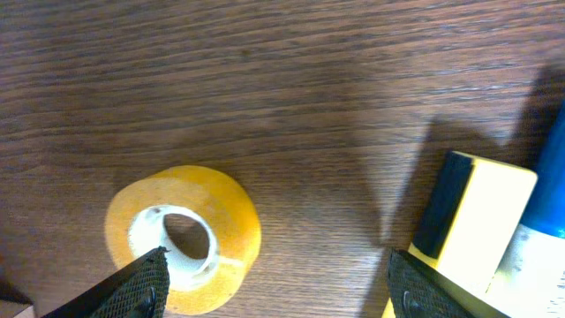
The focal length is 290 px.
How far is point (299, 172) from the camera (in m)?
0.11
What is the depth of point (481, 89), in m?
0.09
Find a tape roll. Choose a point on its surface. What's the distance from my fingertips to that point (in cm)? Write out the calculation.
Where the fingertips would meet: pixel (279, 263), depth: about 9.5 cm
Tape roll: pixel (191, 191), depth: about 9.8 cm
Ahead = object depth - fingertip depth = 9.8 - 9.5 = 0.3 cm
Right of the fingertips: about -3.0 cm
Down from the fingertips: about -2.3 cm
Distance = sqrt(ahead^2 + right^2 + down^2) = sqrt(0.3^2 + (-3.0)^2 + (-2.3)^2) = 3.8 cm
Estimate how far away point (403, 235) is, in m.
0.10
